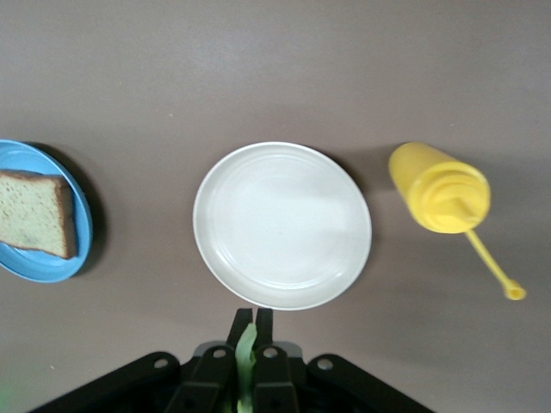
[request] Width of the cream-white plate at 281,221 greater than 90 mm? Write 1 for yes and 0 for no.
[reply] 1
[request] Could you figure out which of the cream-white plate at 281,221 and the yellow squeeze bottle at 444,191 is farther away?
[reply] the cream-white plate
